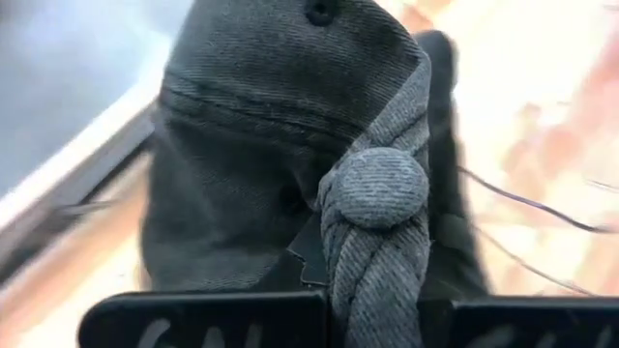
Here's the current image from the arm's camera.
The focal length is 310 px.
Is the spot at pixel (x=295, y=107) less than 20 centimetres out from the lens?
Yes.

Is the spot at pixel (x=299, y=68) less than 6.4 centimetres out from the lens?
No.

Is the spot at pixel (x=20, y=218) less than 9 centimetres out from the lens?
No.

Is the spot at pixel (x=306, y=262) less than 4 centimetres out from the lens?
No.

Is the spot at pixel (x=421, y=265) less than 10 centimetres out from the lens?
Yes.

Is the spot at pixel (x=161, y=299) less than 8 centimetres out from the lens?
Yes.

